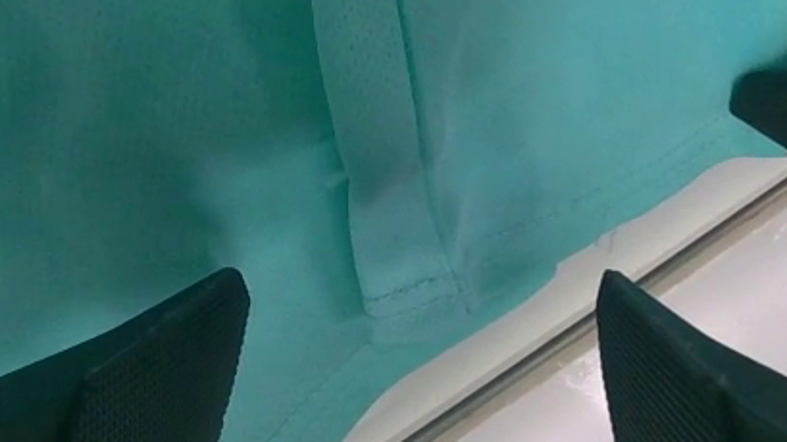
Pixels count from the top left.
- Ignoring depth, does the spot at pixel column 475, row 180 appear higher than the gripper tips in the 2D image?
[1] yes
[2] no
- 1
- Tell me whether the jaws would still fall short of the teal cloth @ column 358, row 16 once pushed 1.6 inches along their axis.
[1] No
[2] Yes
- 1
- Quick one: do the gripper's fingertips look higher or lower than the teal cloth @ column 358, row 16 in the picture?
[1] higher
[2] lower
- 2
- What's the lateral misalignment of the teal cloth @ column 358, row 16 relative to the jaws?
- 0.3 inches left
